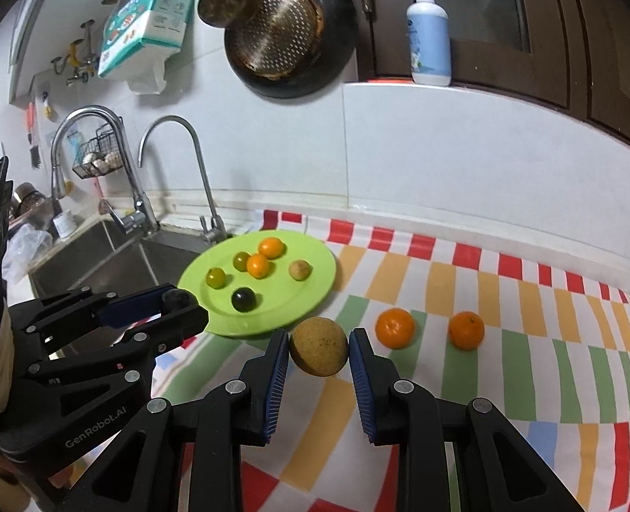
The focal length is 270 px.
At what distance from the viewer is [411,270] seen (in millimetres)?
354

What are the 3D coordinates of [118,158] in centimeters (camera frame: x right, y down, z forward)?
(-57.6, -29.0, 58.9)

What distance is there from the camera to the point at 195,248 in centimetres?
49.7

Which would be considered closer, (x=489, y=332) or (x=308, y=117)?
(x=489, y=332)

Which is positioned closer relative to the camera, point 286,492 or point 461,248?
point 286,492

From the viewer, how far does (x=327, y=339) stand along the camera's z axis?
0.116 meters

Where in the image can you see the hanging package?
(146, 22)

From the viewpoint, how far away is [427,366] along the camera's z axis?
0.228 meters

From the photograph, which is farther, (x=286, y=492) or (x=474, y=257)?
(x=474, y=257)

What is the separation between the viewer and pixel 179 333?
5.12 inches

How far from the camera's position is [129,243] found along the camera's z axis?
56.8 centimetres

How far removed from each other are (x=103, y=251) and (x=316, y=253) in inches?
35.53

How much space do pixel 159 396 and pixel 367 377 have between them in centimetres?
24.4

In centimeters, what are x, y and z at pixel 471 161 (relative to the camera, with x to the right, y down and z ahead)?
(21.9, -13.4, 31.2)

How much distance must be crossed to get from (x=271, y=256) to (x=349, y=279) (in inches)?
4.67

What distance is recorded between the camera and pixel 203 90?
41.9 centimetres

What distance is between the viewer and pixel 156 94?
0.462 meters
